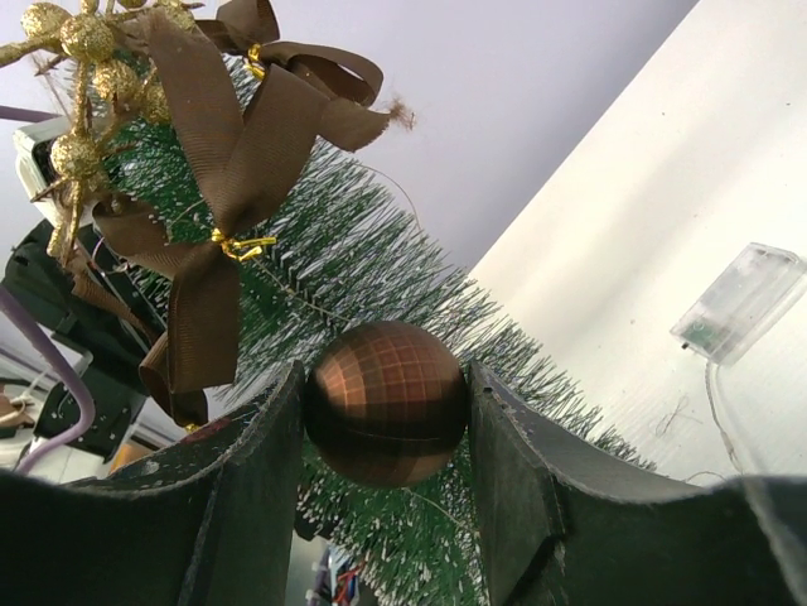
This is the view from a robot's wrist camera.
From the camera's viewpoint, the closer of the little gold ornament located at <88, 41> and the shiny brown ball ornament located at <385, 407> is the shiny brown ball ornament.
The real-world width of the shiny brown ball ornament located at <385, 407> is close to 4 centimetres.
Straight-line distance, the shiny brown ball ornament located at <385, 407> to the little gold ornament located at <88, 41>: 13 centimetres.
